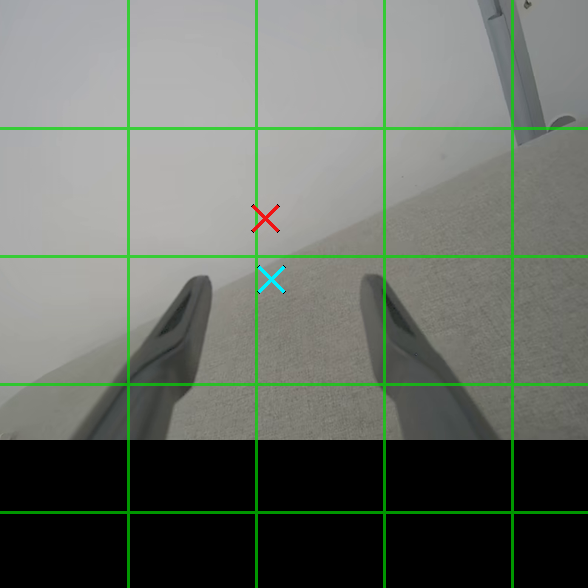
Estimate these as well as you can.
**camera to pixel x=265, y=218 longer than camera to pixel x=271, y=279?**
yes

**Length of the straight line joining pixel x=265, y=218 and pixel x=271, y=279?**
199mm

